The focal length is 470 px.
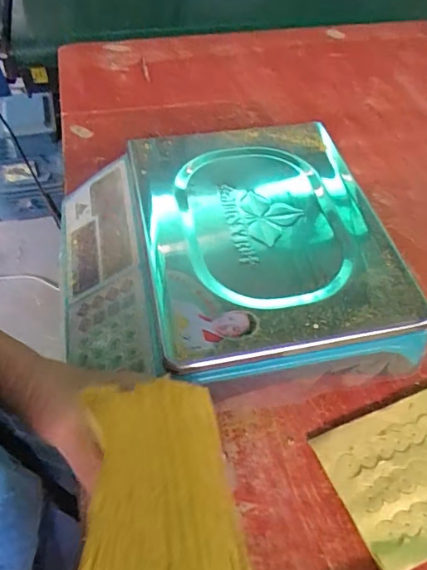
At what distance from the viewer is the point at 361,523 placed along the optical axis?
37.3cm

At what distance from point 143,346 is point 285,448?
6.26 inches

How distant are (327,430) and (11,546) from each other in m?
0.28

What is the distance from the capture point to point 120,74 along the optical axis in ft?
2.70

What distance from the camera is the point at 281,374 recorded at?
39.3 centimetres

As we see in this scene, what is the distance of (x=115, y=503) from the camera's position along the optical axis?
0.23 metres

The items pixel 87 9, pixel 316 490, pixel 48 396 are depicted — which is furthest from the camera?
pixel 87 9

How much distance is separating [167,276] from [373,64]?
695 millimetres

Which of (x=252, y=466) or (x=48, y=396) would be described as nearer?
(x=48, y=396)

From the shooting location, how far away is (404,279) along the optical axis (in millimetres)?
412

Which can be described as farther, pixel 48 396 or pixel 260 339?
pixel 260 339

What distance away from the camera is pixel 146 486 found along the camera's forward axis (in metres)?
0.24

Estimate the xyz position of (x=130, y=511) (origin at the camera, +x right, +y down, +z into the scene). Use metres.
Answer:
(-0.041, 0.113, 0.231)

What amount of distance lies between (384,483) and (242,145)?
374 mm

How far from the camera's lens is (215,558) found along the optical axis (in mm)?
220

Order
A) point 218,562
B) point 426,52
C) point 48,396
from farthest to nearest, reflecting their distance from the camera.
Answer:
1. point 426,52
2. point 48,396
3. point 218,562

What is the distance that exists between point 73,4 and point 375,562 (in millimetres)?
1354

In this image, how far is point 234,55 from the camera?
851 mm

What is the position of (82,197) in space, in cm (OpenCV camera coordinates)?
(-14.6, -9.6, 55.4)

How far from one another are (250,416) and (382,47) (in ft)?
2.71

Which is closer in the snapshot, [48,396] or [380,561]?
[48,396]

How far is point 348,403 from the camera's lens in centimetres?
44.8

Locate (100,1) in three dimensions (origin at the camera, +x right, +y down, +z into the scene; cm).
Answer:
(-26.1, -66.5, 119.3)
